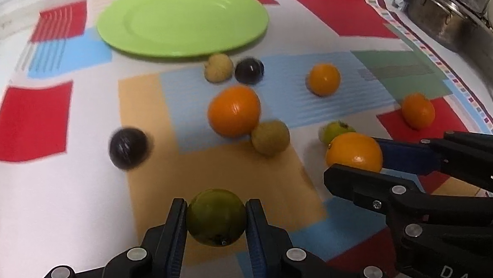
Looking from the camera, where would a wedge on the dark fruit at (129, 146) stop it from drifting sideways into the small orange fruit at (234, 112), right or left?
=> right
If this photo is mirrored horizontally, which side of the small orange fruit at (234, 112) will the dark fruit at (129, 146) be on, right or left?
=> right
